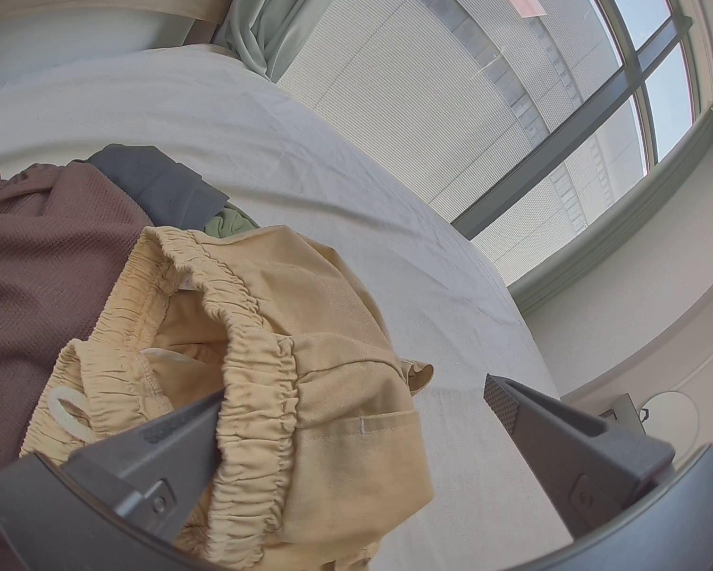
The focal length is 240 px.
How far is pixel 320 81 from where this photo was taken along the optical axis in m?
0.843

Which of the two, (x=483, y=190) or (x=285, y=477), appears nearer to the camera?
(x=285, y=477)

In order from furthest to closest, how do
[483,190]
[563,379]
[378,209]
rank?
1. [563,379]
2. [483,190]
3. [378,209]

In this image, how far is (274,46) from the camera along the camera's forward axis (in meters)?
0.627

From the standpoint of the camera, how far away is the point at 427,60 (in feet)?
2.584

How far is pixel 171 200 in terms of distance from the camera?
174 millimetres

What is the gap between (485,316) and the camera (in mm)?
729

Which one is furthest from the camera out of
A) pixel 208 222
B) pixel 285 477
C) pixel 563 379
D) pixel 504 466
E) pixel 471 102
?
pixel 563 379

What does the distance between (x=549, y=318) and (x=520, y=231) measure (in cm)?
87.2

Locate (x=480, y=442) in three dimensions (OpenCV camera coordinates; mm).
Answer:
(205, 271, 350)

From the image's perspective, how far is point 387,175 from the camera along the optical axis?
0.961 meters

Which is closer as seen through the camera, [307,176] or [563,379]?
[307,176]

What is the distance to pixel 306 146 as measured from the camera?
556mm

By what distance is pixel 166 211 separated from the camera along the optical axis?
168 mm

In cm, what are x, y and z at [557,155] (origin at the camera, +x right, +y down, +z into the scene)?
(112.0, -70.1, 98.8)

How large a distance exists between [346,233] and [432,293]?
244mm

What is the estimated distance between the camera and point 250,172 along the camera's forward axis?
347 millimetres

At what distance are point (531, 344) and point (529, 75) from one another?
1.363 meters

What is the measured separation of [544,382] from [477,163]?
1160 mm

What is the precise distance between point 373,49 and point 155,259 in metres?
1.161

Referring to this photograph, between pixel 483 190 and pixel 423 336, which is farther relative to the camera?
pixel 483 190

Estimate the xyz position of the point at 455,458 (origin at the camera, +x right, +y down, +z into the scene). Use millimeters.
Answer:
(137, 250, 296)

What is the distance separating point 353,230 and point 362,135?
33.46 inches
